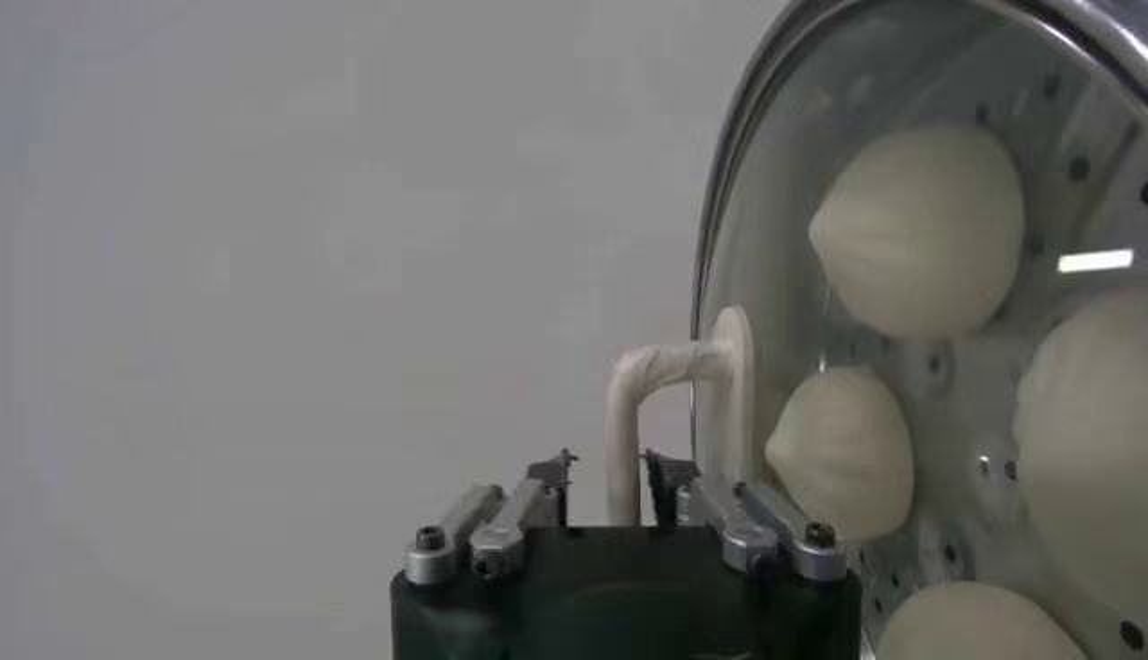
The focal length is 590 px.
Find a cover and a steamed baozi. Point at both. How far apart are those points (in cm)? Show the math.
Cover: at (763, 216), depth ≈ 26.6 cm
Steamed baozi: at (915, 230), depth ≈ 18.2 cm
Offset across the image ≈ 3.0 cm
Depth offset = 26.6 - 18.2 = 8.4 cm
Total distance = sqrt(offset across the image^2 + depth offset^2) = sqrt(3.0^2 + 8.4^2) = 8.9 cm
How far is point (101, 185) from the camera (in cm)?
46.1
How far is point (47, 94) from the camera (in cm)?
46.2
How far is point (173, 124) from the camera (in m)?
0.47
